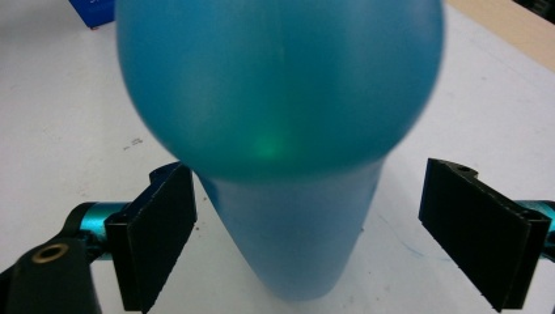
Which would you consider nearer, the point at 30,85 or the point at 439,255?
the point at 439,255

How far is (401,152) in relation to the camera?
8.35 inches

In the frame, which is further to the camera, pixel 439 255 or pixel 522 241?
pixel 439 255

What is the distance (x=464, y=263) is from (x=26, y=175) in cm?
29.3

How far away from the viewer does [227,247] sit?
0.604ft

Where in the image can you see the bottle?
(282, 131)

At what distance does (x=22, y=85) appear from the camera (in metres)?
0.284

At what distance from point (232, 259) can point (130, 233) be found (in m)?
0.126

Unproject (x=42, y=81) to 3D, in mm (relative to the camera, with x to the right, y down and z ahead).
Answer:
(-237, -76, 285)

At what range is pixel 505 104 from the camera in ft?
0.751

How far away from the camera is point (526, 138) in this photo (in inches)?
8.29

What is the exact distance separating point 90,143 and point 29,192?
5.6 centimetres

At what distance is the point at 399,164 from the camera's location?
0.679ft

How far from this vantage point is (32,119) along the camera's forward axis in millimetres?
259

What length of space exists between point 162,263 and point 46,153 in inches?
9.00

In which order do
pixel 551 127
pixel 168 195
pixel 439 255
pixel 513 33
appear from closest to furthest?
pixel 168 195 → pixel 439 255 → pixel 551 127 → pixel 513 33

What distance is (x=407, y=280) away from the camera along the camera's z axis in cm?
16.6

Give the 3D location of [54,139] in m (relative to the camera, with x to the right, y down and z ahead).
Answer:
(-0.193, -0.015, 0.244)
